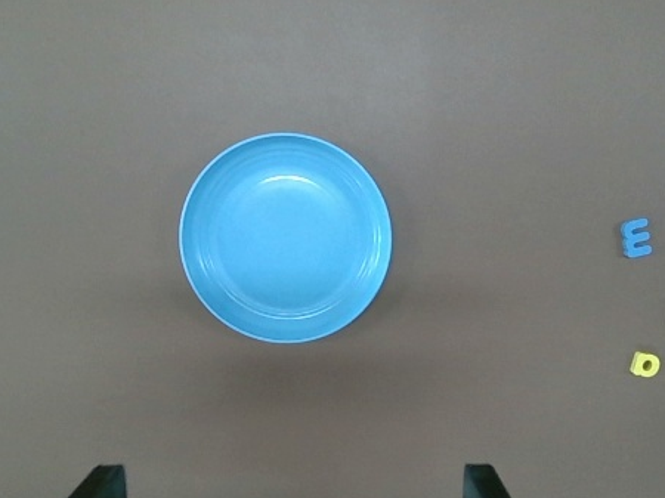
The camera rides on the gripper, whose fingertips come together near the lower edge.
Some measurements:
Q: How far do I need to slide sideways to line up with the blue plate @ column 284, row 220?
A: Left: 3.6 centimetres
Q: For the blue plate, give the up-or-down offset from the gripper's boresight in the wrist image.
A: Up: 6.6 centimetres
